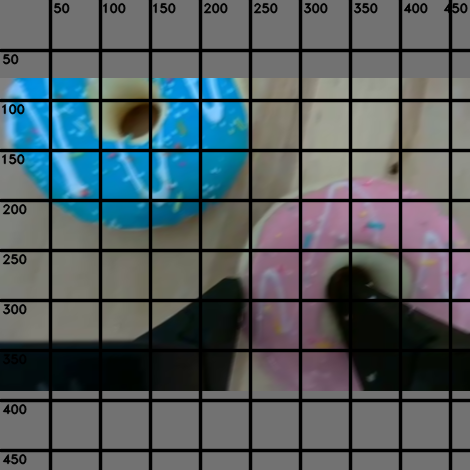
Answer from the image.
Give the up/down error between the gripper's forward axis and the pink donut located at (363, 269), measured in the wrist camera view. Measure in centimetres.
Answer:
up 1.1
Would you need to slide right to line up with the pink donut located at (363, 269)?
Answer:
yep
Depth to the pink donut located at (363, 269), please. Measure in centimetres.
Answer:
9.7
